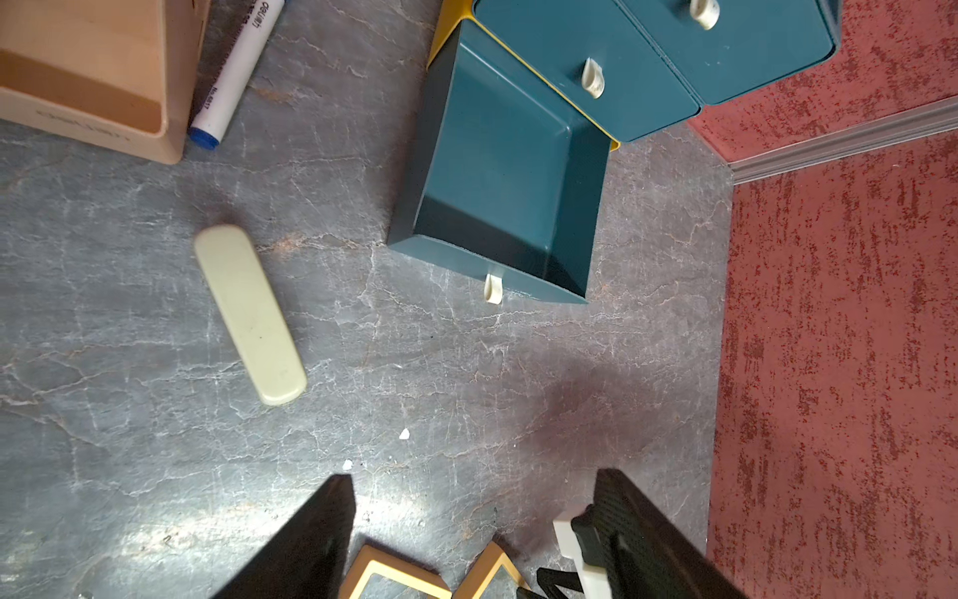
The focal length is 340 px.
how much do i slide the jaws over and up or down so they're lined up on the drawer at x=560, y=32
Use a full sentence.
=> Relative to where the gripper currently aims, the drawer at x=560, y=32 lies 6.0 cm right and 13.7 cm up.
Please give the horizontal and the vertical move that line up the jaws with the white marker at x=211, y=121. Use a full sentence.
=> The planar move that aligns the end effector with the white marker at x=211, y=121 is 16.3 cm left and 8.5 cm up.
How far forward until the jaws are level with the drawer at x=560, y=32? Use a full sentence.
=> Depth-wise, along the approach, the drawer at x=560, y=32 lies in front of the fingers by 22.6 cm.
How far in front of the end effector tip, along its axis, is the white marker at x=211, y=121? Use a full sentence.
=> The axial distance from the jaws to the white marker at x=211, y=121 is 16.9 cm.
